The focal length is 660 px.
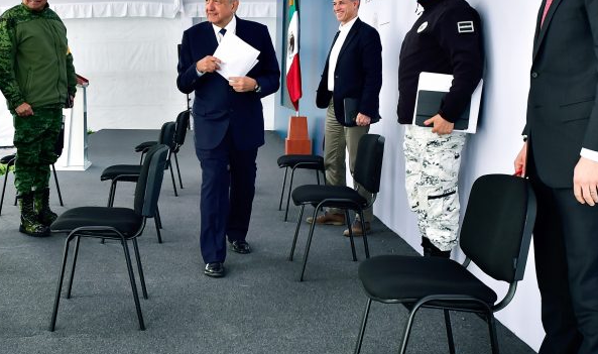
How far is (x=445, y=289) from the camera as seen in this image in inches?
75.5

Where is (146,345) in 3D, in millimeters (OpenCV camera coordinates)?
(-597, 659, 2527)

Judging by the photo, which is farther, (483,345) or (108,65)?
(108,65)

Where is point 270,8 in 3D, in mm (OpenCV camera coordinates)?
(-579, -3335, 13069)

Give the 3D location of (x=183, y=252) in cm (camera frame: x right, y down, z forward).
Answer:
(-70, 46, 393)

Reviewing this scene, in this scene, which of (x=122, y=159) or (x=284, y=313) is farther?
(x=122, y=159)

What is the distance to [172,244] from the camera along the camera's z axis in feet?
13.5

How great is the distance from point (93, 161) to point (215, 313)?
605 cm

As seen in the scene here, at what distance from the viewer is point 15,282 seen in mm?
3244

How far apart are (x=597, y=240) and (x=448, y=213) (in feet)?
4.65

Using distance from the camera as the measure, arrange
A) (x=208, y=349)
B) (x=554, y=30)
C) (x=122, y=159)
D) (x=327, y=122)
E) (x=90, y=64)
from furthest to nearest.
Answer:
(x=90, y=64) > (x=122, y=159) > (x=327, y=122) > (x=208, y=349) > (x=554, y=30)

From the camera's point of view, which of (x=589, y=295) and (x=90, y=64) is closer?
(x=589, y=295)

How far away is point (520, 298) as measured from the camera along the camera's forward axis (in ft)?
8.96

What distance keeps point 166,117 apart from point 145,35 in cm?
182

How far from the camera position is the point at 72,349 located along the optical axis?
2462 mm

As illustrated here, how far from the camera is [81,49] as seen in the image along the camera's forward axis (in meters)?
13.1

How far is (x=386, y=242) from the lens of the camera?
4255 mm

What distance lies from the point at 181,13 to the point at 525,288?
1129cm

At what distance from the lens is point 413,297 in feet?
6.16

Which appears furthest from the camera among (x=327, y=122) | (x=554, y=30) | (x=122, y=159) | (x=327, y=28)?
(x=122, y=159)

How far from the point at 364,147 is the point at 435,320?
3.74 ft

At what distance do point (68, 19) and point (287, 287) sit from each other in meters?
11.1

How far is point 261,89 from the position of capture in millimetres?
3448
